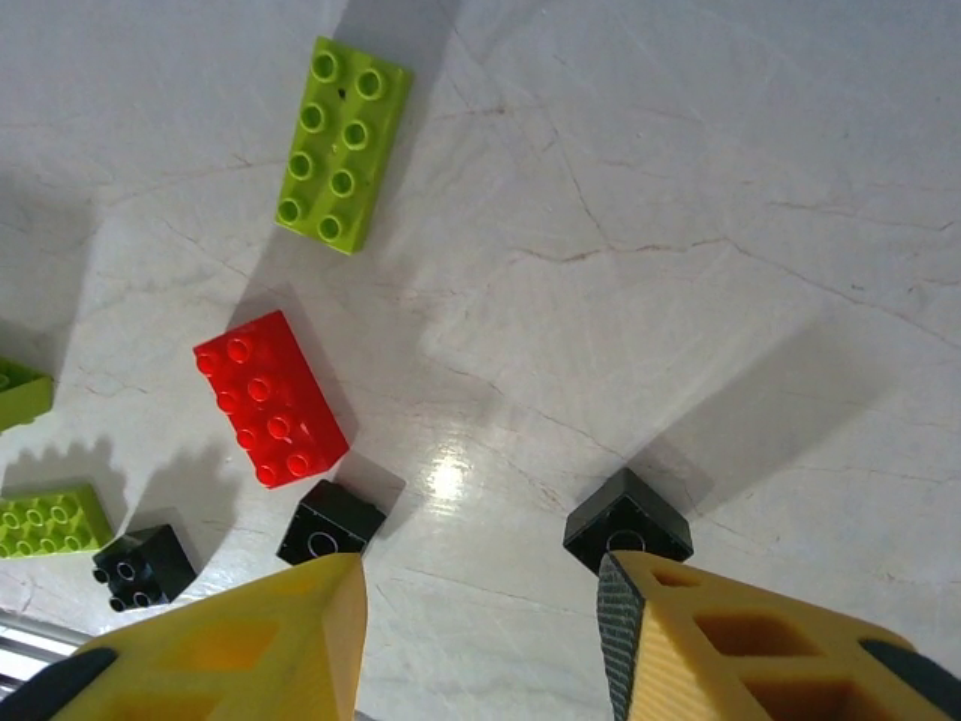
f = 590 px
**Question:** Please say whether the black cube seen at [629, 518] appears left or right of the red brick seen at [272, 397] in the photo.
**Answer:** right

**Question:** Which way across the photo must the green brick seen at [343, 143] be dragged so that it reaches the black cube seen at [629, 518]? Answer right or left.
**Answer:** right

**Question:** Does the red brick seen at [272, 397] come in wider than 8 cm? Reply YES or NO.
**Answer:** NO

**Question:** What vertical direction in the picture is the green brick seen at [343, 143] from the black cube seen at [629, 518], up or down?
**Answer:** up

